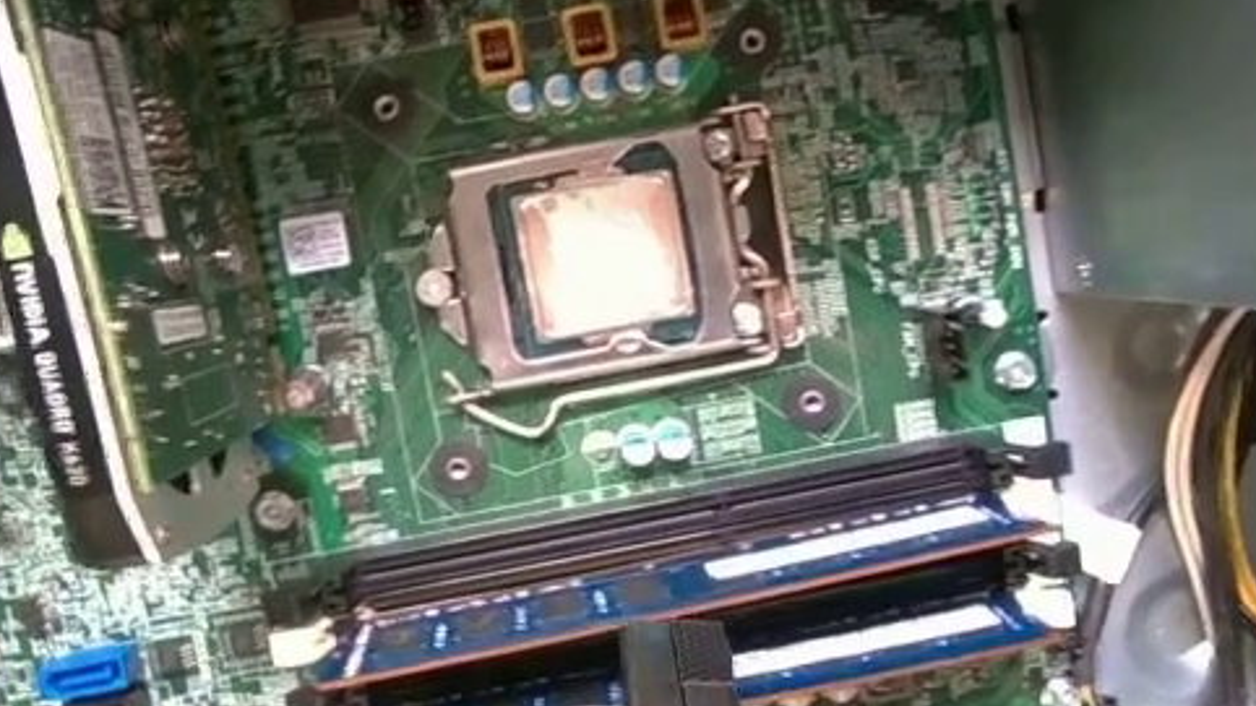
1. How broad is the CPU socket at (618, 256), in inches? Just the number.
1.8
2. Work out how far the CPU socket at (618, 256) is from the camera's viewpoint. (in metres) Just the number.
0.207
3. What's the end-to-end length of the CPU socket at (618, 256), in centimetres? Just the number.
7.5
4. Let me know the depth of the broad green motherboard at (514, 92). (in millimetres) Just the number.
201
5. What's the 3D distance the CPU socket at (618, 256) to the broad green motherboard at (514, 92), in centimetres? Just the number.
3.8
